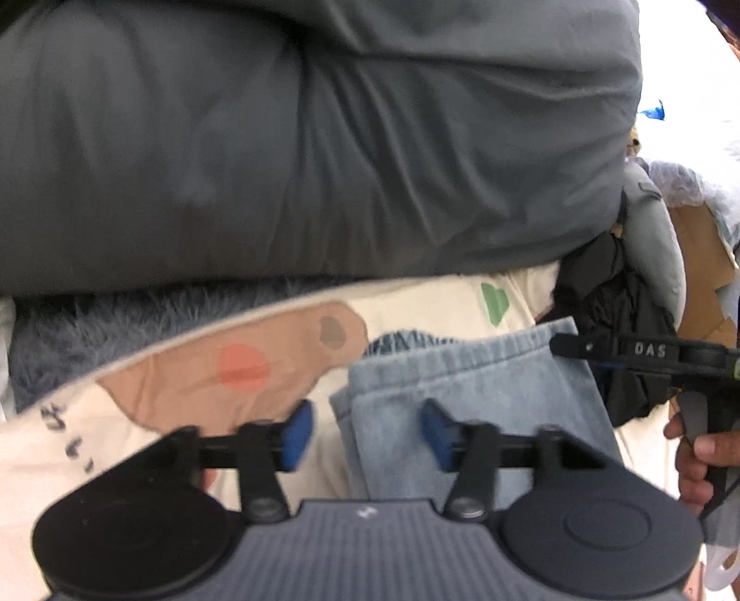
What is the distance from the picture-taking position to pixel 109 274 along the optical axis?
172mm

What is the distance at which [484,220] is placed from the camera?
0.301 meters

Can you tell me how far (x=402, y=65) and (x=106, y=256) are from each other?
222mm

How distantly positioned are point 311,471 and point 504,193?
0.926ft

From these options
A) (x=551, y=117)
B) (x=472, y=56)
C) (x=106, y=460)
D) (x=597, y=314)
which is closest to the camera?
(x=106, y=460)

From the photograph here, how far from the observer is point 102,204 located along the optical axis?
0.131 metres

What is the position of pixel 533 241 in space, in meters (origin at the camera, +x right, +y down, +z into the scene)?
(0.184, -0.093, 0.335)

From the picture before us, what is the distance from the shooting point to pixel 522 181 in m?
0.279

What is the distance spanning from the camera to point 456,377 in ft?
0.590

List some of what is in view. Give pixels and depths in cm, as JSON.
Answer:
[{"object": "big dark grey duvet", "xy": [300, 152], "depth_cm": 18.8}, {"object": "cream printed sheet", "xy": [415, 309], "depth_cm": 30.6}, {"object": "folded light-blue denim garment", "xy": [482, 397], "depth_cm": 18.3}, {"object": "fluffy grey-blue blanket", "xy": [92, 333], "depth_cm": 18.4}]

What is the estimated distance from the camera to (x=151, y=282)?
7.91 inches

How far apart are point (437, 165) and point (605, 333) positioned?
27.6cm

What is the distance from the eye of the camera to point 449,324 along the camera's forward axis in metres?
0.309

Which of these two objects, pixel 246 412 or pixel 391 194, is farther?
pixel 391 194

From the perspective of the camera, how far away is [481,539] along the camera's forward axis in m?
0.050

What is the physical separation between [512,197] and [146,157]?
30.1 centimetres

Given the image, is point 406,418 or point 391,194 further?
point 391,194

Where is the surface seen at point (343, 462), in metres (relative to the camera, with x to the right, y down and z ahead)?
(-0.014, 0.084, 0.199)
